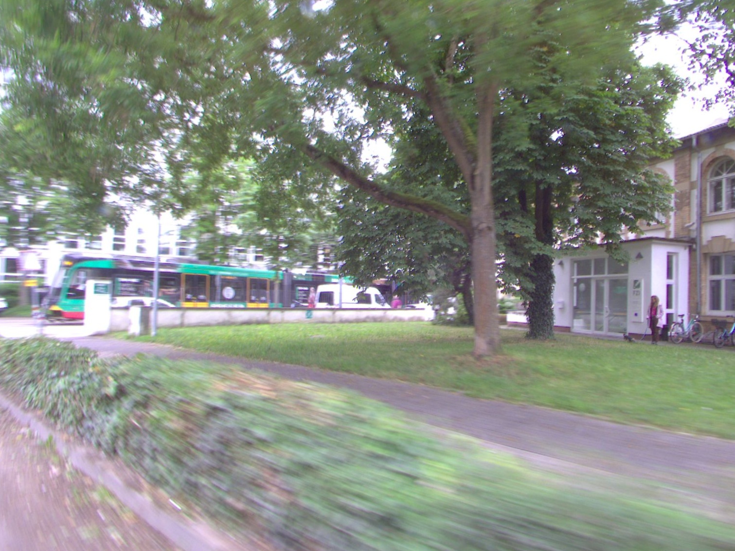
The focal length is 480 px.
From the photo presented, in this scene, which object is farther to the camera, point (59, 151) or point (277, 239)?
point (277, 239)

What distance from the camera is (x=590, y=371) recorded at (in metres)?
8.34

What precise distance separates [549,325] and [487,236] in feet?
25.8

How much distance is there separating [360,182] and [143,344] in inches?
310

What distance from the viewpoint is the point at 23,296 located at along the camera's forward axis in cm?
3283

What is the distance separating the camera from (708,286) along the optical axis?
685 inches

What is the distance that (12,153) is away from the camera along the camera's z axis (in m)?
7.05

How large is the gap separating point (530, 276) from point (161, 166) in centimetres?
1132

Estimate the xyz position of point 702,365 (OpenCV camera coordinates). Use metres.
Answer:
(6.71, 1.73, 9.09)

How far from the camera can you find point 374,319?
86.1 ft

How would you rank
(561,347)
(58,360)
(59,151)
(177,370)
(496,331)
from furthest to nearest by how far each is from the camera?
1. (561,347)
2. (496,331)
3. (177,370)
4. (58,360)
5. (59,151)

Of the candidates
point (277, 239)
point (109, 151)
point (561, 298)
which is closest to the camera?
point (109, 151)

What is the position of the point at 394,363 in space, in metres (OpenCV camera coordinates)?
(0.50, 1.53, 8.65)

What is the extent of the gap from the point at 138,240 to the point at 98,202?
38157mm

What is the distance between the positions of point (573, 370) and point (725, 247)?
12599 millimetres

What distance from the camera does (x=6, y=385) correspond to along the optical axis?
22.2 feet

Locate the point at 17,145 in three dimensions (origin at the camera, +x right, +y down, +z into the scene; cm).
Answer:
(-497, -178, 721)

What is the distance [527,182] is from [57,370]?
44.9 feet

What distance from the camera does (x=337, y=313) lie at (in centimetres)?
2441

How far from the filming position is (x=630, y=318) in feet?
59.5

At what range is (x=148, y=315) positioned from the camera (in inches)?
607

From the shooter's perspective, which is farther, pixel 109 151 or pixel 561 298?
pixel 561 298

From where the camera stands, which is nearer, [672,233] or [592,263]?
[672,233]
